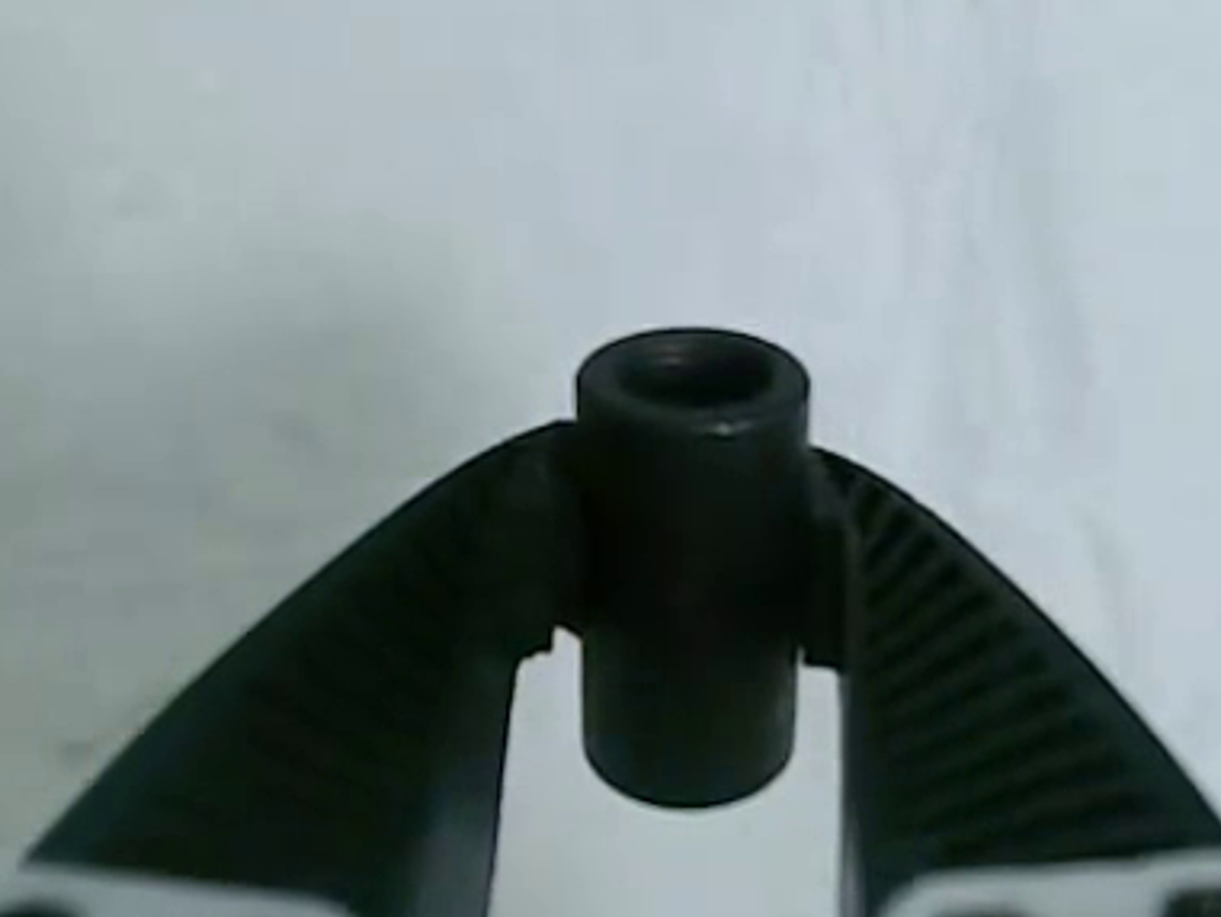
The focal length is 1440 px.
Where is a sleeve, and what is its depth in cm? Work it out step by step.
Location: (697, 607)
Edge pixels: (700, 328), (700, 806)
Apparent span = 806 - 328 = 478 px
Physical span ≈ 4.4 cm
Depth = focal length × physical span / apparent span = 1440 × 4.4 / 478 = 13.3 cm
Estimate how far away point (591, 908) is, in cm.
17.7
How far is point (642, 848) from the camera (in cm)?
17.9
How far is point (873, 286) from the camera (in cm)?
19.9
